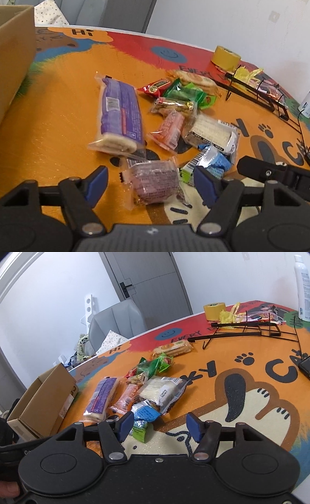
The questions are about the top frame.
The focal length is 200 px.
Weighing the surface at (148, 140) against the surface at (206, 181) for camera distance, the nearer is the surface at (206, 181).
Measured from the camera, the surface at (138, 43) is 0.48 m away.
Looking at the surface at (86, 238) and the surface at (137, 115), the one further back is the surface at (137, 115).
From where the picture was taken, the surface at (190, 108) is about 0.26 m away.
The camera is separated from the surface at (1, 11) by 0.17 m.
